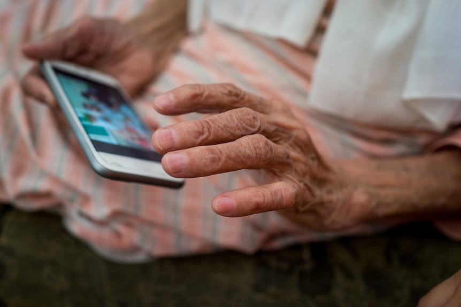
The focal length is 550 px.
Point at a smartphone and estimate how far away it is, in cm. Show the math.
Location: (107, 125)
Opposite edges: (53, 61), (170, 187)
Size in the image = √((170 - 53)² + (187 - 61)²) = 172 px
Real size ≈ 13.0 cm
Distance = focal length × real size / size in the image = 550 × 13.0 / 172 = 41.6 cm
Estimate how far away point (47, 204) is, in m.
0.469
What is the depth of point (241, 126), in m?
0.344
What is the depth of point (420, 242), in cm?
48.0
